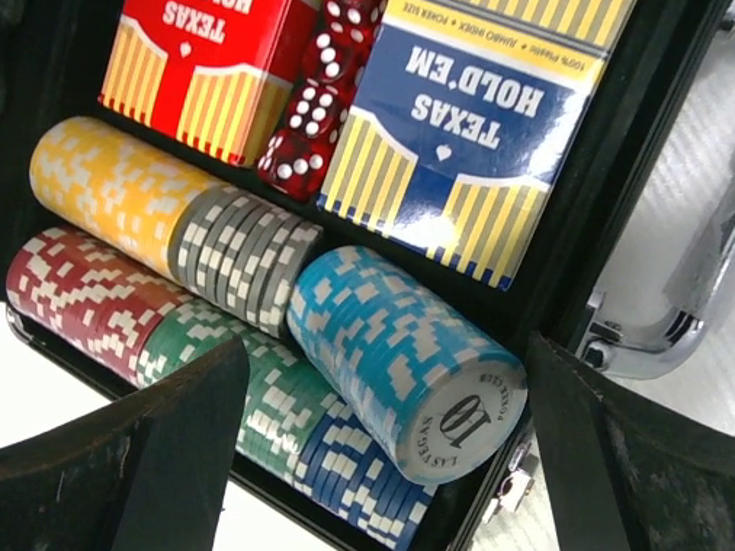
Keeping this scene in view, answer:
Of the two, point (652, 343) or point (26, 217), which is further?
point (26, 217)

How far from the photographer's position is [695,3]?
130 millimetres

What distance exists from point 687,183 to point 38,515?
17.6 cm

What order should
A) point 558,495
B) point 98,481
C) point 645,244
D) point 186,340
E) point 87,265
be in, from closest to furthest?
point 98,481 → point 558,495 → point 645,244 → point 186,340 → point 87,265

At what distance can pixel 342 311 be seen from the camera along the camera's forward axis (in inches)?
6.16

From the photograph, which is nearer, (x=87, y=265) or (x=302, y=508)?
(x=302, y=508)

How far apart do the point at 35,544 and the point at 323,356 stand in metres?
0.098

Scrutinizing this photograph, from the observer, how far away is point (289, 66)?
0.629ft

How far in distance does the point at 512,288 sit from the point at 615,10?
0.255 ft

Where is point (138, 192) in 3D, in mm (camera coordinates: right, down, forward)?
(-76, -27, 194)

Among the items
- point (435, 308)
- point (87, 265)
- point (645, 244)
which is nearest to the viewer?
point (435, 308)

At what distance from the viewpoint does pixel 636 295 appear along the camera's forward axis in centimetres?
17.5

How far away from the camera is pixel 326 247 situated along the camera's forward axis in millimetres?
184

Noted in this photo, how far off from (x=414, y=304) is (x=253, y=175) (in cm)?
8.4

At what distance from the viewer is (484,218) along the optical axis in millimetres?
161

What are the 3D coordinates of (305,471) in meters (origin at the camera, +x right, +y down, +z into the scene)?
(-0.019, 0.060, 0.176)

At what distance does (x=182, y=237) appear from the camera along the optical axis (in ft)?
0.612

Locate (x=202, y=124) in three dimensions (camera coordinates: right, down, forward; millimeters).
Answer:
(-55, -51, 196)

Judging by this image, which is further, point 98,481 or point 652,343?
point 652,343

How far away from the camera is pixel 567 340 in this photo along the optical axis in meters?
0.151

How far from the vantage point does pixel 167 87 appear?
20.1 cm

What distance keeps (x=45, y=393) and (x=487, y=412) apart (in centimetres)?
23.8

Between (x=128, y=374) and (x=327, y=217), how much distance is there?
0.294 feet
